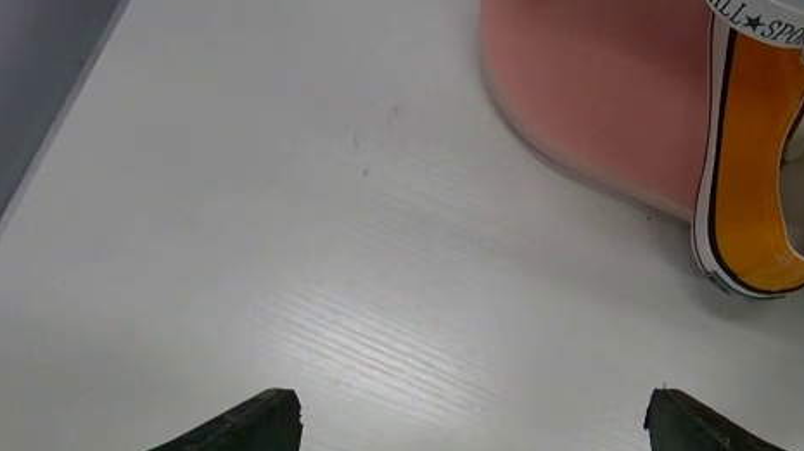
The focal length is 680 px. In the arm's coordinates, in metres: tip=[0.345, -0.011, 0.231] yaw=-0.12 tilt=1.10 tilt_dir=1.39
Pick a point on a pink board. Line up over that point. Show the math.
Pink board: pixel (592, 63)
Where the gripper would land: (442, 440)
Gap right in the picture ≈ 0.080 m
Gap up in the picture ≈ 0.203 m
Picture right, in the arm's axes = (cos(yaw), sin(yaw)) = (cos(-0.12), sin(-0.12)) = (0.993, -0.120)
Picture up, in the arm's axes = (-sin(yaw), cos(yaw)) = (0.120, 0.993)
Move = gap right × picture right + gap up × picture up = 0.080 × (0.993, -0.120) + 0.203 × (0.120, 0.993) = (0.104, 0.192) m
New position = tip + move = (0.345, -0.011) + (0.104, 0.192) = (0.449, 0.181) m
Distance to move = √(0.104² + 0.192²) = 0.218 m
Already lined up (within 0.02 m)? 0.218 ≥ 0.02, so no
